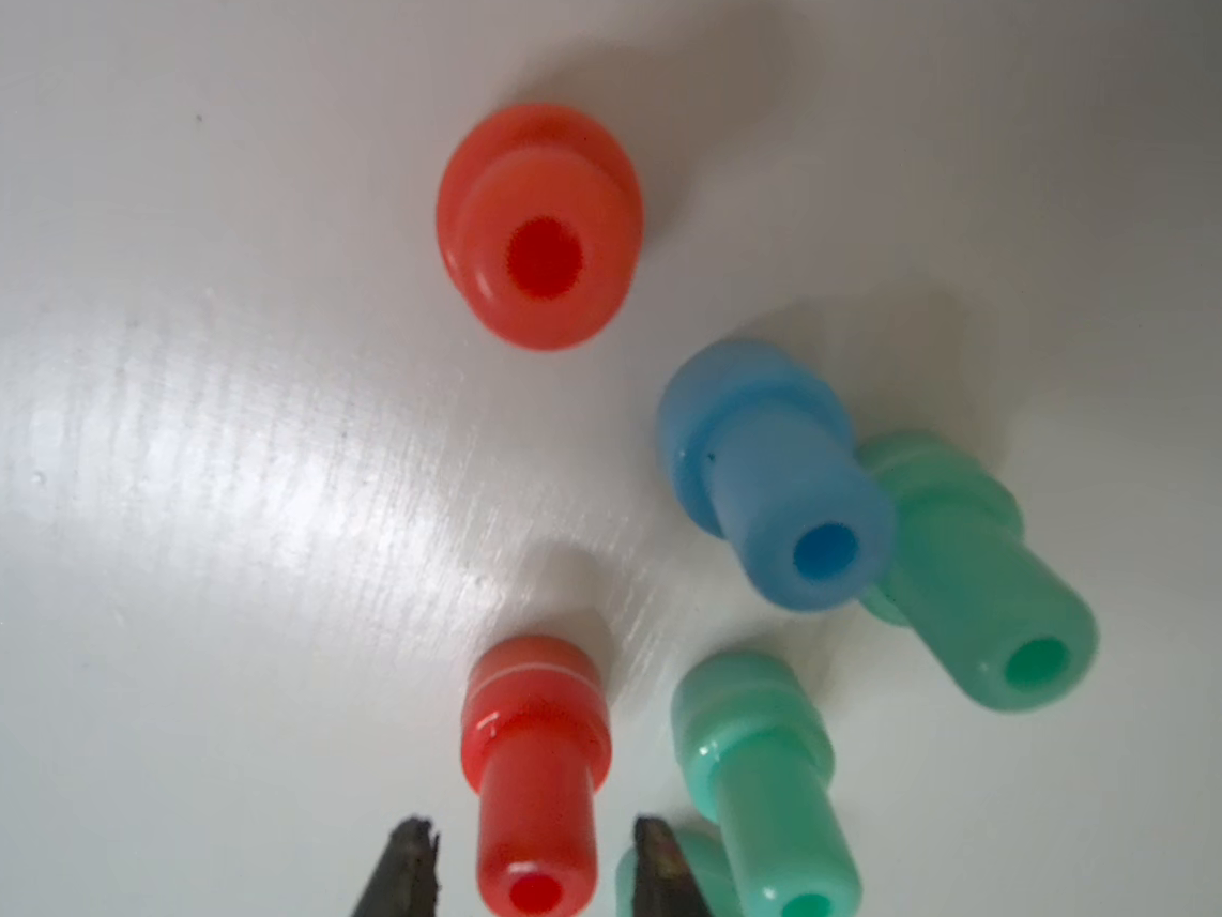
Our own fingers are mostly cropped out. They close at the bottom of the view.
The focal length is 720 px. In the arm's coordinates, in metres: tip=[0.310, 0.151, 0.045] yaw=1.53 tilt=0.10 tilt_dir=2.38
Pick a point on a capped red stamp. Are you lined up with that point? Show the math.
Capped red stamp: pixel (536, 778)
Where the gripper would land: (538, 859)
Gap right in the image ≈ 0.000 m
Gap up in the image ≈ 0.004 m
Image right, in the arm's axes = (cos(yaw), sin(yaw)) = (cos(1.53), sin(1.53)) = (0.041, 0.999)
Image up, in the arm's axes = (-sin(yaw), cos(yaw)) = (-0.999, 0.041)
Move = gap right × image right + gap up × image up = 0.000 × (0.041, 0.999) + 0.004 × (-0.999, 0.041) = (-0.004, 0.000) m
Target = tip + move = (0.310, 0.151) + (-0.004, 0.000) = (0.306, 0.151) m
Distance to move = √((-0.004)² + 0.000²) = 0.004 m
Lined up (within 0.02 m)? 0.004 < 0.02, so yes
